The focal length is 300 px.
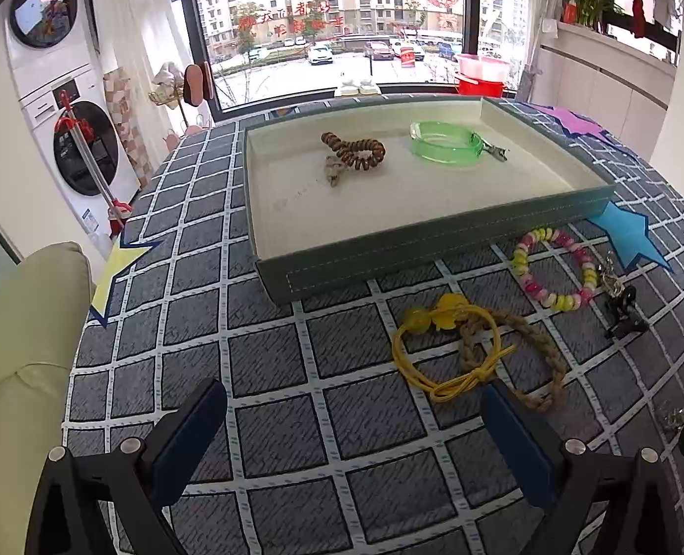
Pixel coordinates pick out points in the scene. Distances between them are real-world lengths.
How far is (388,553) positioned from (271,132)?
337 mm

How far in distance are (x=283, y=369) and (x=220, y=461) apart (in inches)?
2.16

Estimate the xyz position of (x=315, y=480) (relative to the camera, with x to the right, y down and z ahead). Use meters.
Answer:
(-0.012, 0.082, 0.104)

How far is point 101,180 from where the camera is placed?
847 millimetres

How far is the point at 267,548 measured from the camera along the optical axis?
8.3 centimetres

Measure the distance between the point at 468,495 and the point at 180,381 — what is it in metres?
0.148

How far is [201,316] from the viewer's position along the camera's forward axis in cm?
16.4

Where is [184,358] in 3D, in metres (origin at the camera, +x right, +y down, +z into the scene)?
(-0.087, 0.043, 0.147)

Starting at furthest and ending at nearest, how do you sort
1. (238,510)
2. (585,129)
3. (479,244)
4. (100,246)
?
1. (100,246)
2. (585,129)
3. (479,244)
4. (238,510)

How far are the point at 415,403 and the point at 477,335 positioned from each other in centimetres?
4.8

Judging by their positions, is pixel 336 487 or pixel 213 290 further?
pixel 213 290

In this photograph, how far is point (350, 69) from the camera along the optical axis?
5.486 feet

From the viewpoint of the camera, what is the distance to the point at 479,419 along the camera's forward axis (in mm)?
114

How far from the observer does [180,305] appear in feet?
0.564

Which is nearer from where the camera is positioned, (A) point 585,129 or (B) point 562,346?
(B) point 562,346

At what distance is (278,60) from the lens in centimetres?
156.5

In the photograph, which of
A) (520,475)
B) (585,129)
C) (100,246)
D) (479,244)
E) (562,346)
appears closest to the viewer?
(520,475)

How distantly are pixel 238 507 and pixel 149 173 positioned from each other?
1.988m

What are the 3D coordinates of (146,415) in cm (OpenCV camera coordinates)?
(-10.5, 7.1, 12.5)

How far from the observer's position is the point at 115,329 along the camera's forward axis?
0.541ft

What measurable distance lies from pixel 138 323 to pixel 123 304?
31 mm

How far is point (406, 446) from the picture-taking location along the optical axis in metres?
0.110
